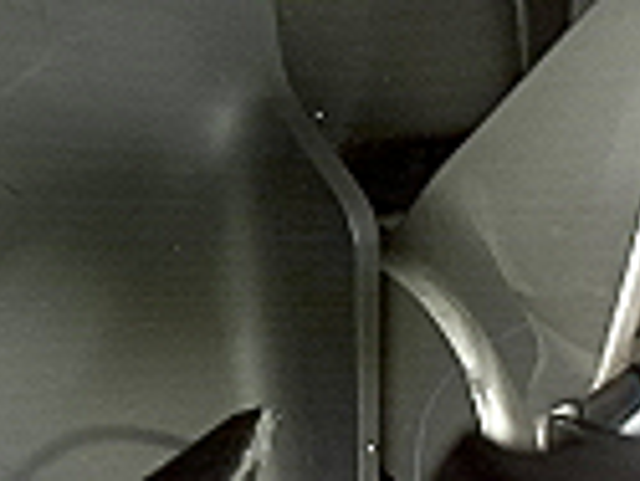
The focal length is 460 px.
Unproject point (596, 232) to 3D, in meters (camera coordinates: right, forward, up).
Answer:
(0.068, 0.113, 0.002)

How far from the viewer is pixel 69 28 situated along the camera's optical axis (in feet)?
0.43

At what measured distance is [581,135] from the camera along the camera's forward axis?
11.3 cm

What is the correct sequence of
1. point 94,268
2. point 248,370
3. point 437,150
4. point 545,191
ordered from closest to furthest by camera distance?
point 545,191, point 94,268, point 248,370, point 437,150

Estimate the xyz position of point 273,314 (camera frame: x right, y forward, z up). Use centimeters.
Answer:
(-1.7, 17.1, -2.8)

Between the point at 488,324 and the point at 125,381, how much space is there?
0.12 metres

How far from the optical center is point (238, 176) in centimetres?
16.0

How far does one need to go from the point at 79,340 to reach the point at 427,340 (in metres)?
0.11

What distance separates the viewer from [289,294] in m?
0.17

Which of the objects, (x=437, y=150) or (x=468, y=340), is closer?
(x=468, y=340)

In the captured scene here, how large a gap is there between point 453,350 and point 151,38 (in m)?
0.14

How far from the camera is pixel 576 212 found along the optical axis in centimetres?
11.6

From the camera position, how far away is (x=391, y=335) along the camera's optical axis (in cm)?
16.9

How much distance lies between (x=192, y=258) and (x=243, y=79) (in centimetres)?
6.5

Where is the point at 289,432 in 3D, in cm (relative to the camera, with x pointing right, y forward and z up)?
(-1.3, 19.0, -8.0)

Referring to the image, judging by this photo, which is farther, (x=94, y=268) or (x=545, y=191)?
(x=94, y=268)

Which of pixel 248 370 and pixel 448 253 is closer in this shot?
pixel 448 253

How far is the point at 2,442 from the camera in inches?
5.45

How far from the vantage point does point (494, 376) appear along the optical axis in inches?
5.45

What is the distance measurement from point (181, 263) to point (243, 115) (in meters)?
0.06

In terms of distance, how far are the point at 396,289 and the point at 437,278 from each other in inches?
0.60

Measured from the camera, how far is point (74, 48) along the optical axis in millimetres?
133

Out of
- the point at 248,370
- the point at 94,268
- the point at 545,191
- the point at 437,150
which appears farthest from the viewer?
the point at 437,150
